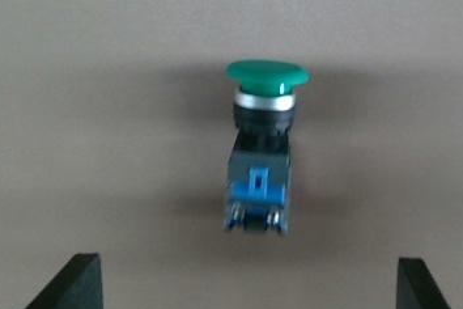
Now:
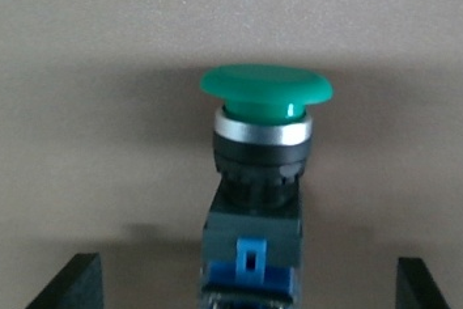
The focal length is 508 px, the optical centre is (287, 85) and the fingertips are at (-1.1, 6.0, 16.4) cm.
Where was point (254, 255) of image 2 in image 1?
[260, 178]
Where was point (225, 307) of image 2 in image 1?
[242, 213]
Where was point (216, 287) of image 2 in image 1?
[236, 199]
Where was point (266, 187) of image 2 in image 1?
[267, 136]
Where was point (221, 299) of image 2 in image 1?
[240, 207]
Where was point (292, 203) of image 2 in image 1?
[284, 147]
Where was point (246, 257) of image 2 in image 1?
[255, 179]
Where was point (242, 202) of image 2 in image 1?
[252, 146]
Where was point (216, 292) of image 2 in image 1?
[237, 202]
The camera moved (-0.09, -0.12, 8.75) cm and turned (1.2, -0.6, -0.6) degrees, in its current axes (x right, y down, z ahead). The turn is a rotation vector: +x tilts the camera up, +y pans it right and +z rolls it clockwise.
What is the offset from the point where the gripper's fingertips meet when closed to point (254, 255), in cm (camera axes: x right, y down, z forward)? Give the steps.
In image 1: (260, 178)
Lens distortion: small
Corrected for the turn = (260, 178) rotated by (-1.2, 0.6, 0.6) degrees = (264, 189)
Disparity in y = 189 - 255 = -66 px
Pixels from centre = 189 - 85 = 104 px
Depth = (focal length * move down - pixels from centre * move ahead) / disparity = (508 * (-0.12) - 104 * 8.75) / (-66) = (-60.96 - 910) / (-66) = -970.96 / (-66) = 14.7 cm
Right of the camera = (x - centre x) * depth / focal length = (254 - 287) * 14.7 / 508 = -1.0 cm
Down from the camera = (y - centre y) * depth / focal length = (255 - 85) * 14.7 / 508 = 4.9 cm
From the fingertips = (right, down, depth) - fingertips = (-1.0, 4.9, 14.7) - (-1.1, 6.0, 16.4) = (0.1, -1.1, -1.7) cm
Would closing now pinch that exact spot? maybe
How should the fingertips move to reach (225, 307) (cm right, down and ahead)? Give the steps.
In image 1: (242, 213)
Lens distortion: small
Corrected for the turn = (242, 213) rotated by (-1.2, 0.6, 0.6) degrees = (246, 224)
Disparity in y = 224 - 307 = -83 px
Pixels from centre = 224 - 85 = 139 px
Depth = (focal length * move down - pixels from centre * move ahead) / disparity = (508 * (-0.12) - 139 * 8.75) / (-83) = (-60.96 - 1216.25) / (-83) = -1277.21 / (-83) = 15.4 cm
Right of the camera = (x - centre x) * depth / focal length = (225 - 287) * 15.4 / 508 = -1.9 cm
Down from the camera = (y - centre y) * depth / focal length = (307 - 85) * 15.4 / 508 = 6.7 cm
From the fingertips = (right, down, depth) - fingertips = (-1.9, 6.7, 15.4) - (-1.1, 6.0, 16.4) = (-0.8, 0.7, -1.0) cm
Would closing now pinch that exact spot? yes
